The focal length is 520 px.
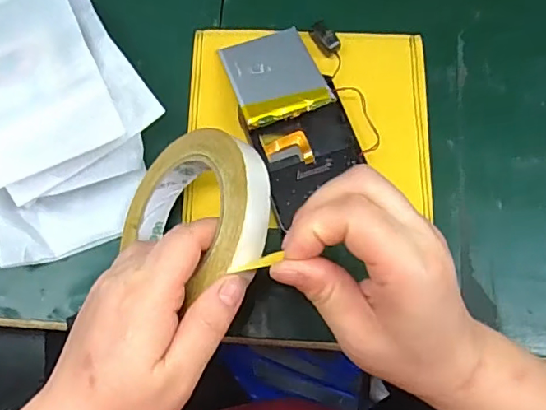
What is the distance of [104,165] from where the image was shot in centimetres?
34.4

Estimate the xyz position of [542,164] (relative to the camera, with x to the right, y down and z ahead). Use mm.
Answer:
(192, -29, 374)

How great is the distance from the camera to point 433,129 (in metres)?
0.378

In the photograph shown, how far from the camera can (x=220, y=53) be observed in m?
0.385

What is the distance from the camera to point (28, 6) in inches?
14.35

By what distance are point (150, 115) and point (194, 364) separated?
0.556 feet

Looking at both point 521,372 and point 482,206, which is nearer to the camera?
point 521,372

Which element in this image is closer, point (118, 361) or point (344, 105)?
point (118, 361)

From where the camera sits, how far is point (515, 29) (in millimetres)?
406

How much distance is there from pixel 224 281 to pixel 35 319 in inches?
6.42

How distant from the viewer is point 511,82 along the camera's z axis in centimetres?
39.1

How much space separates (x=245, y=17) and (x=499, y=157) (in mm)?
217

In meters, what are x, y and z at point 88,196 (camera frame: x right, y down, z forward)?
(-0.130, -0.006, 0.364)

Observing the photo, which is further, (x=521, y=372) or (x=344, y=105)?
(x=344, y=105)

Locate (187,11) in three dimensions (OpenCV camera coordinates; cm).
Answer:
(-6.7, -15.2, 40.5)

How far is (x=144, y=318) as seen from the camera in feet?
0.790

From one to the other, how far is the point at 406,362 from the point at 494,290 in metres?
0.138

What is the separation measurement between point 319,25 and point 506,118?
0.504 ft

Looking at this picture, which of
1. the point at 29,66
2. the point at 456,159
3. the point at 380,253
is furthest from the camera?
the point at 456,159

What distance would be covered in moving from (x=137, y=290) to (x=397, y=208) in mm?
129

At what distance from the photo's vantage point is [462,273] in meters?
0.355

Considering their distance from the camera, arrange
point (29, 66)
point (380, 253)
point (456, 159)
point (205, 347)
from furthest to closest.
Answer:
point (456, 159) → point (29, 66) → point (205, 347) → point (380, 253)

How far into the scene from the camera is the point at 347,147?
1.205 ft
